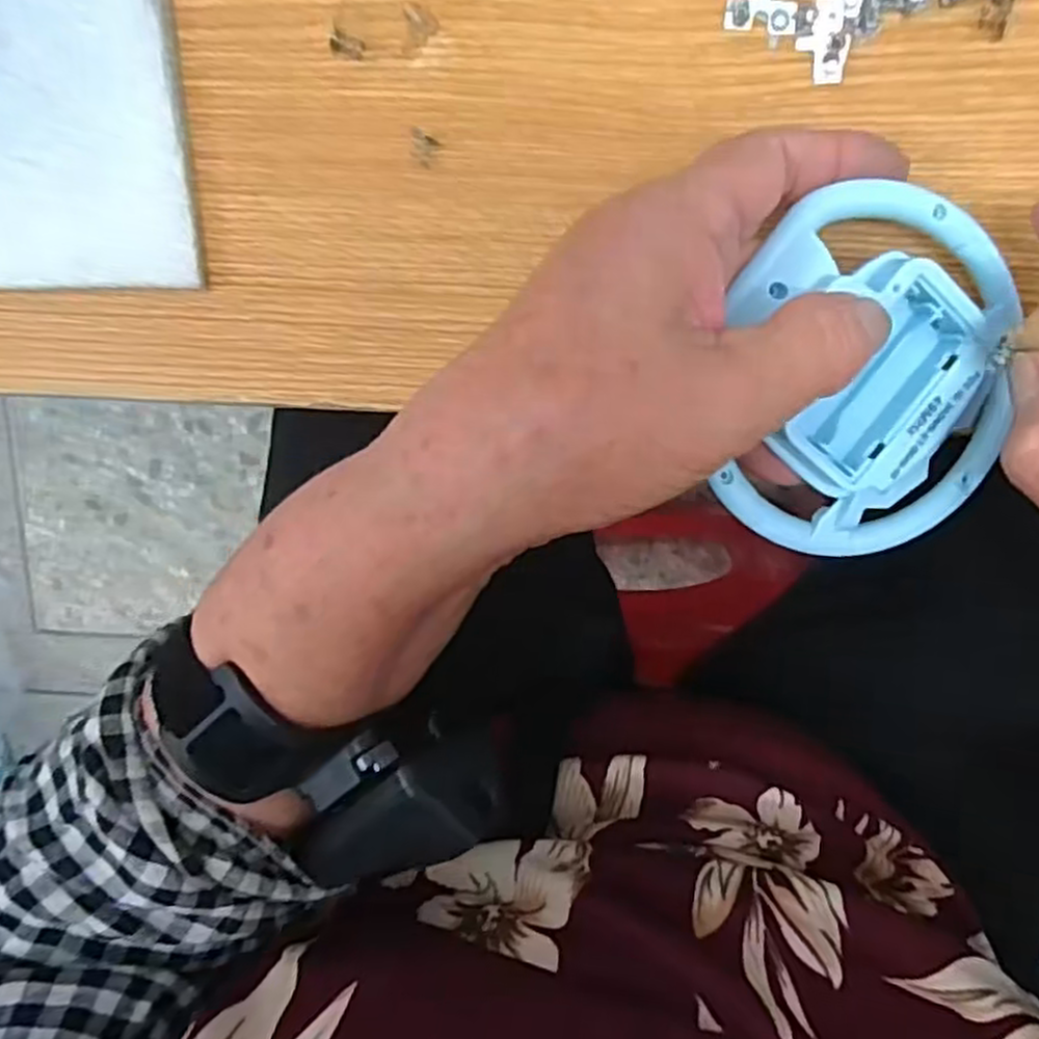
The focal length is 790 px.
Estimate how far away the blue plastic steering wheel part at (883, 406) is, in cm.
22.6
